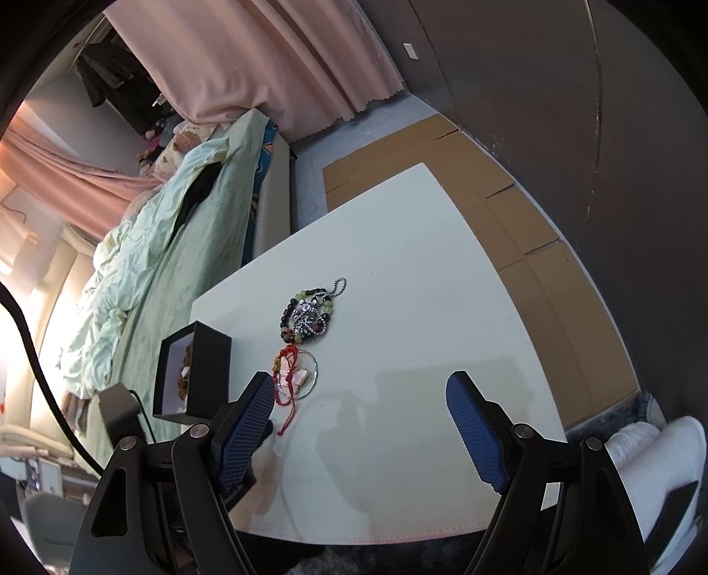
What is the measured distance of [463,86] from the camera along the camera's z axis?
0.648m

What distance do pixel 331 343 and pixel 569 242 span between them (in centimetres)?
69.6

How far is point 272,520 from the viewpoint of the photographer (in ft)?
0.632

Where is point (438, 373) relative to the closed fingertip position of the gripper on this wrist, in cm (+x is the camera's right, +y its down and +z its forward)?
(5.9, 1.5, 6.3)

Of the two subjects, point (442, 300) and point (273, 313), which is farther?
point (273, 313)

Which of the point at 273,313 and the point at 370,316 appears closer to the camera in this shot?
the point at 370,316

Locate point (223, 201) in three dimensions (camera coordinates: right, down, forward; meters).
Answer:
(-0.373, -0.287, 0.653)

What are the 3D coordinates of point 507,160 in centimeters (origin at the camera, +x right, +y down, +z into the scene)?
(49.2, -47.4, 70.9)

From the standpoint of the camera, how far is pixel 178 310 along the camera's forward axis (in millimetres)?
456

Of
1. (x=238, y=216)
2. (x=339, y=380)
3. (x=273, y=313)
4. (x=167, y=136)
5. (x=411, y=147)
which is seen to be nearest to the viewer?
(x=339, y=380)

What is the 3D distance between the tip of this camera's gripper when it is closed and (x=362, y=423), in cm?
9.6

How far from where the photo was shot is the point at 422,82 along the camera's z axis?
97.5 cm

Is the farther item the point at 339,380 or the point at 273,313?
the point at 273,313

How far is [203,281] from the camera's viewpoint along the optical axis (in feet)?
1.617

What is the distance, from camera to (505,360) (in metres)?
0.169

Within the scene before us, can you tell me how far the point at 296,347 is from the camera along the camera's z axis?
0.270 metres

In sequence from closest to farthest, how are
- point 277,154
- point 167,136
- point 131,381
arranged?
1. point 131,381
2. point 277,154
3. point 167,136

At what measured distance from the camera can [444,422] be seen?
0.571 feet

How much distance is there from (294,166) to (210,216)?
3.391 feet

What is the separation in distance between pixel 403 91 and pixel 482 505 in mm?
1911

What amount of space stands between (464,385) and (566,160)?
618 mm

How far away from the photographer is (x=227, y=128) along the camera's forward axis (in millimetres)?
1196

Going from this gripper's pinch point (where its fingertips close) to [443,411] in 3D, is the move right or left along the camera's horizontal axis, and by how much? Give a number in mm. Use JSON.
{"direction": "right", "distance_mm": 60}

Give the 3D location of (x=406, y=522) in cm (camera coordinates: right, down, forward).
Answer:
(3.5, 15.8, 15.0)

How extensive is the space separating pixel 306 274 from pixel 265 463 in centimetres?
21.3

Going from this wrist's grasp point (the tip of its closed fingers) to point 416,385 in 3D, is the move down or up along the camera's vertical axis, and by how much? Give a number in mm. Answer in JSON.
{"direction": "down", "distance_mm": 25}

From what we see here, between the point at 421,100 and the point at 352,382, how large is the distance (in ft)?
5.283
